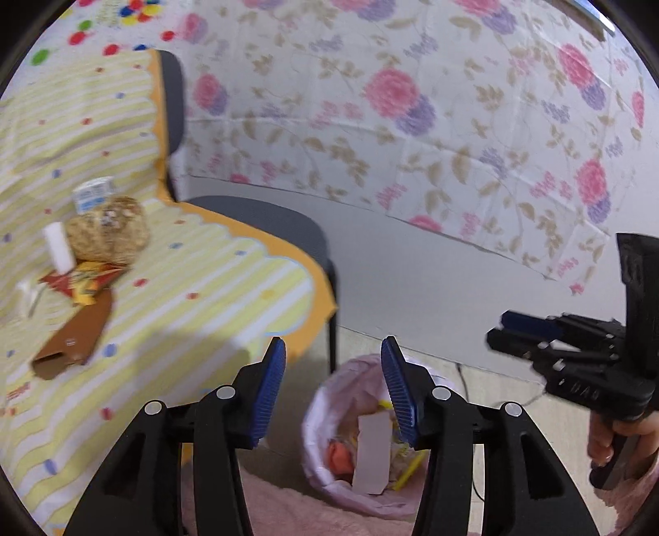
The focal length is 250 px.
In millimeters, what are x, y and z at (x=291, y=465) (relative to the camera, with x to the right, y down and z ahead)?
(-93, 428, 473)

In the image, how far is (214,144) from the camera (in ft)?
1.92

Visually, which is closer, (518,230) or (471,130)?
(471,130)

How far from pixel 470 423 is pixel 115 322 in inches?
10.79

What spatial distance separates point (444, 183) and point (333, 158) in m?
0.25

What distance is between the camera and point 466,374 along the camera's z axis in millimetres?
713

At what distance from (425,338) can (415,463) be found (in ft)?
1.41

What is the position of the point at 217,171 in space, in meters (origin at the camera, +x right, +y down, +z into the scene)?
(-0.332, -0.318, 0.637)

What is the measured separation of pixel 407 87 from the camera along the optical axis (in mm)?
376

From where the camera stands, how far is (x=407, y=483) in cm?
32.7

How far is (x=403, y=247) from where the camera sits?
1.920ft

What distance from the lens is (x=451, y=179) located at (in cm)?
45.4

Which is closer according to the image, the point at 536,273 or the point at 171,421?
the point at 171,421

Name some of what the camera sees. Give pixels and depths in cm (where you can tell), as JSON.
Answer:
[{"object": "pink bag", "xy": [330, 396], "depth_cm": 36.9}, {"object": "flowered sheet", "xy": [453, 124], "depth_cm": 38.7}, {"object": "orange glove", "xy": [342, 458], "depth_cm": 40.3}, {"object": "striped yellow cloth", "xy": [185, 313], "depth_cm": 20.2}, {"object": "round straw-coloured ball", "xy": [109, 235]}, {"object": "pale card", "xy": [371, 454], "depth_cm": 36.6}]

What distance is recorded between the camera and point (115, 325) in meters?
0.17

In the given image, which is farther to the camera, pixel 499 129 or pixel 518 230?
pixel 518 230

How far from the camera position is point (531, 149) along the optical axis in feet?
1.13

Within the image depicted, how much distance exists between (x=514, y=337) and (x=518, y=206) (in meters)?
0.44
